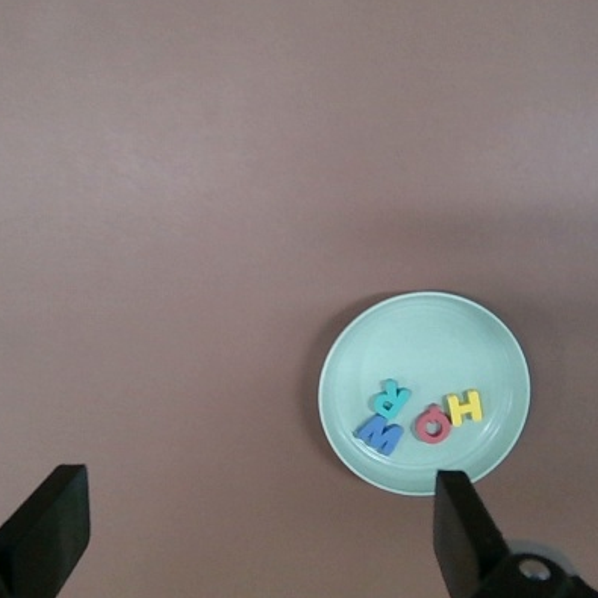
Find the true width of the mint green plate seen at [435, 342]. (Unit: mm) 199mm
